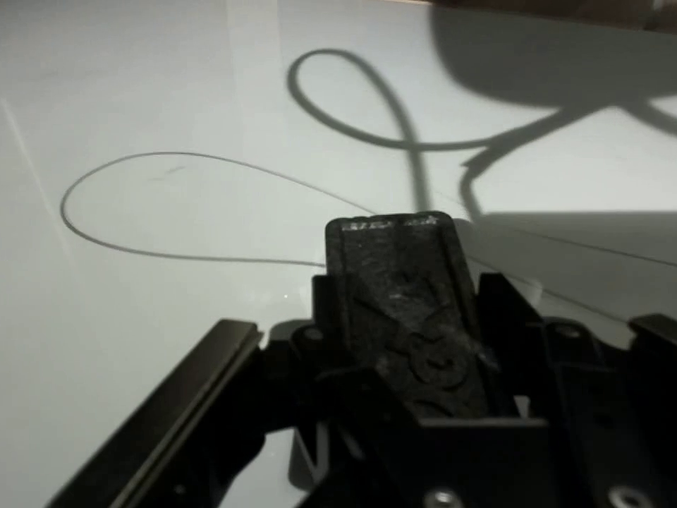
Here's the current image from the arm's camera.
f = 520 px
How far are the dark block located at [405, 318] and the surface at [409, 80] from each other (cm)? No need to be exact.
=> ~28 cm
Work out how far the dark block located at [405, 318] is from the camera's viewpoint. I need it in cm. No need to be exact.
=> ~15 cm
Between the surface at [379, 343] and the surface at [394, 236], what's the distance (cm)? No need to be exact.
=> ~4 cm
Report the depth value at the surface at [394, 236]. I need it in cm. No need to be exact.
=> ~17 cm
